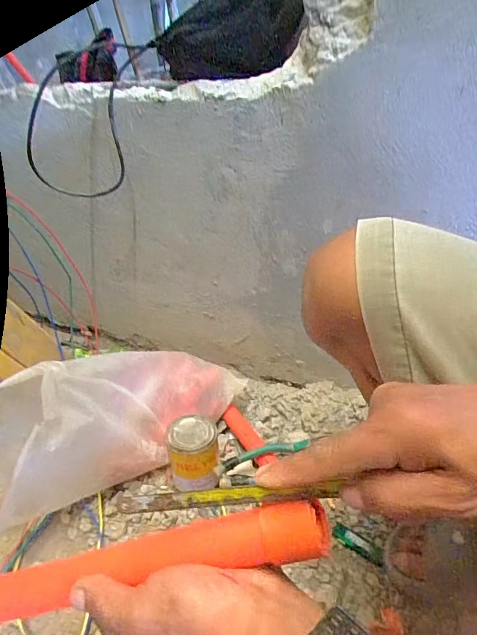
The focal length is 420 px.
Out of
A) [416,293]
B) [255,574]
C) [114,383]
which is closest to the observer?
[255,574]

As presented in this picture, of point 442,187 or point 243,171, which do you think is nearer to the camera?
point 442,187

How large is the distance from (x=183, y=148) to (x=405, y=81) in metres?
0.331

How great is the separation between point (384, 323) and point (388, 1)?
0.378 m

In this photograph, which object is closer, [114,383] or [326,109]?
[326,109]

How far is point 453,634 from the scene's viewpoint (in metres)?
0.502

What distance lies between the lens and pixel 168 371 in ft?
2.418

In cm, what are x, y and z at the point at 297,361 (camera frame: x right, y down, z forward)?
(11.1, 8.3, 77.9)

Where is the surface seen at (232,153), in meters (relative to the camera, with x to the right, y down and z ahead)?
(-0.009, -0.245, 0.621)

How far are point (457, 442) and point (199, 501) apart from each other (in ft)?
0.494

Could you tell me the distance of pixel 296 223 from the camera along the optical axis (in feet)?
2.060

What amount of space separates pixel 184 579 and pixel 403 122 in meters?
0.517

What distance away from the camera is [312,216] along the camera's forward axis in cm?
60.8

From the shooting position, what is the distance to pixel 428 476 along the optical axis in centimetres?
20.7

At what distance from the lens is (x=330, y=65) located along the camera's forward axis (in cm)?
51.2

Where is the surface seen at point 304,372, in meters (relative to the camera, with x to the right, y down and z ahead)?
(0.124, 0.105, 0.786)

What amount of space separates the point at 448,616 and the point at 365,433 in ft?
1.552

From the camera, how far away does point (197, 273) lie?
30.63 inches

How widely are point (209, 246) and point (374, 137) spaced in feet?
1.058

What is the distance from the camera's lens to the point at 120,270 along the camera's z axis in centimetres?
89.4

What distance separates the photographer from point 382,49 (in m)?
0.469

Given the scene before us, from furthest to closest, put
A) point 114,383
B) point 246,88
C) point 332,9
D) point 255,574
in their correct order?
point 114,383, point 246,88, point 332,9, point 255,574

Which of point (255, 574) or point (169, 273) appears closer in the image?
point (255, 574)
